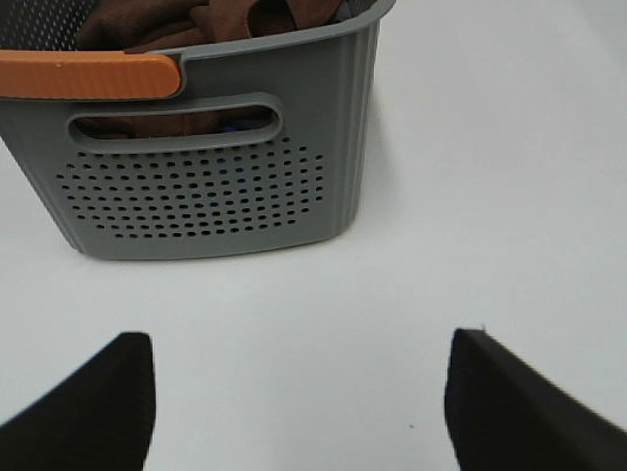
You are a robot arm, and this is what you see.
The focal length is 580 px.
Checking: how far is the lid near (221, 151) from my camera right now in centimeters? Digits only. No lid in this image
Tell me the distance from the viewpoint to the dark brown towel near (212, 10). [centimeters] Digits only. 39.9
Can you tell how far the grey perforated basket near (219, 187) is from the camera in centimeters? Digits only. 37.9
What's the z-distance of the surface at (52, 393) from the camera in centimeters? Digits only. 9.1
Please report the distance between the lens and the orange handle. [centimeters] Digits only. 29.3
